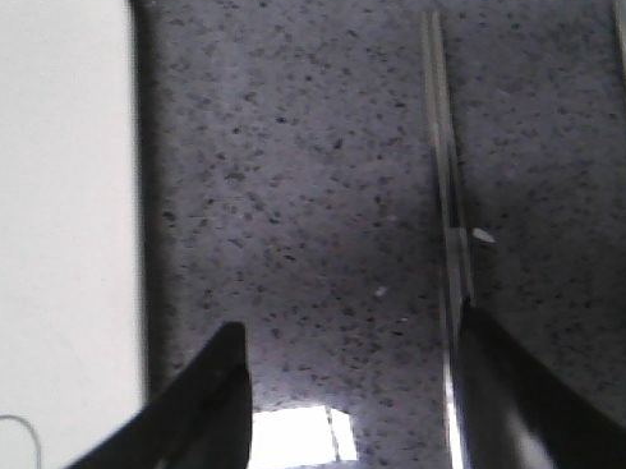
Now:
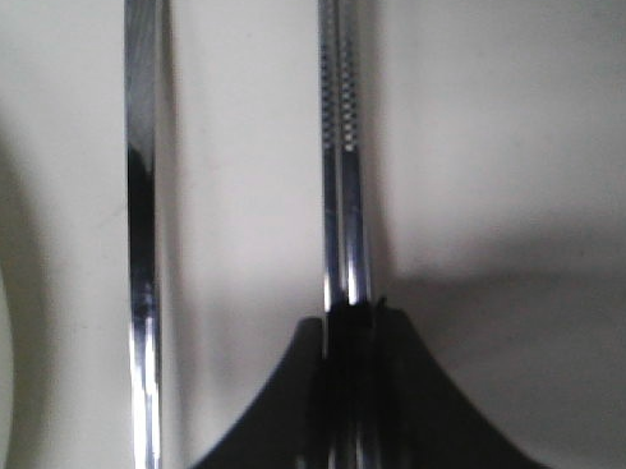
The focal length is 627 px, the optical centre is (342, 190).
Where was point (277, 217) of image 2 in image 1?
out of view
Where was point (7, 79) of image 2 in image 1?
out of view
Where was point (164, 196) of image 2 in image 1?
out of view
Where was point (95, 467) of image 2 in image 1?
out of view
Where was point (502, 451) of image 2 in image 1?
on the gripper
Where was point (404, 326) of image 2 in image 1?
on the gripper
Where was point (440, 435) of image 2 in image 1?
on the gripper
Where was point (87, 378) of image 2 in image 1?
out of view
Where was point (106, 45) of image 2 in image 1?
out of view
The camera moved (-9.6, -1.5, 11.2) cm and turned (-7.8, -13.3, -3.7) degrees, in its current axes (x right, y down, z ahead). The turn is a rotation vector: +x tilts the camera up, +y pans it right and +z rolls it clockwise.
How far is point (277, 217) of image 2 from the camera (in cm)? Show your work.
In image 1: out of view, so can't triangulate
Estimated depth: about 13.8 cm
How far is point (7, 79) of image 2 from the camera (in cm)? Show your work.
In image 1: out of view, so can't triangulate
Estimated depth: about 15.7 cm
